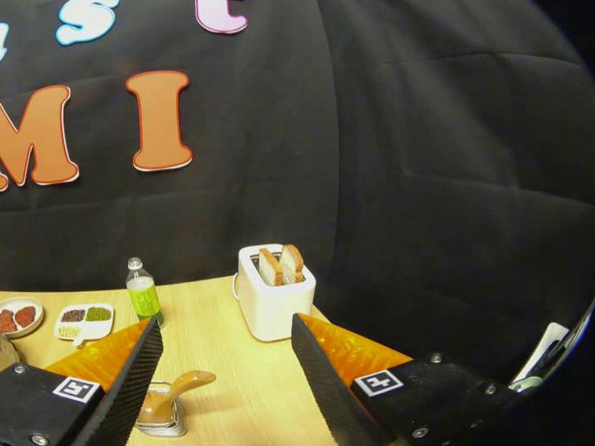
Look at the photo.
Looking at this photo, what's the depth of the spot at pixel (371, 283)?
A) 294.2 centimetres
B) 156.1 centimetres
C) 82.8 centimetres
C

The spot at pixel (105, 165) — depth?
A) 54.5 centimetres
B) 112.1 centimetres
A

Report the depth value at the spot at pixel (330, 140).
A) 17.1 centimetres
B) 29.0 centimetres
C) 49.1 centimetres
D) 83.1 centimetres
D

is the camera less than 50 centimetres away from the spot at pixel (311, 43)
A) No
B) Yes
A

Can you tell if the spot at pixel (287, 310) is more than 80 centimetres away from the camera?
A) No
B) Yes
A

